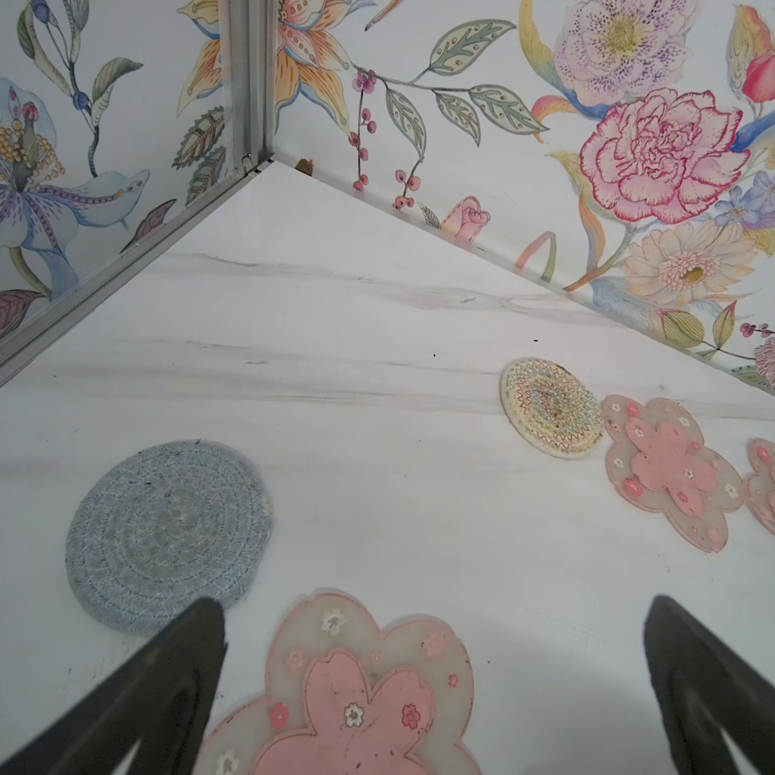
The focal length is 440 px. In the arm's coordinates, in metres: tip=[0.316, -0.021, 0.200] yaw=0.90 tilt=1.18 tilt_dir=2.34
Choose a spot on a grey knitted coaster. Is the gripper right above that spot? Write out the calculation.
Grey knitted coaster: pixel (166, 535)
Spot straight below the gripper: (327, 714)
Offset right in the picture ≈ -0.107 m
Offset up in the picture ≈ 0.080 m
Picture right, in the arm's axes = (cos(yaw), sin(yaw)) = (cos(0.90), sin(0.90)) = (0.622, 0.783)
Picture up, in the arm's axes = (-sin(yaw), cos(yaw)) = (-0.783, 0.622)
Move = offset right × picture right + offset up × picture up = -0.107 × (0.622, 0.783) + 0.080 × (-0.783, 0.622) = (-0.129, -0.034) m
Target = tip + move = (0.316, -0.021) + (-0.129, -0.034) = (0.187, -0.055) m
Length of the move = √((-0.129)² + (-0.034)²) = 0.133 m
Lined up (within 0.02 m)? 0.133 ≥ 0.02, so no
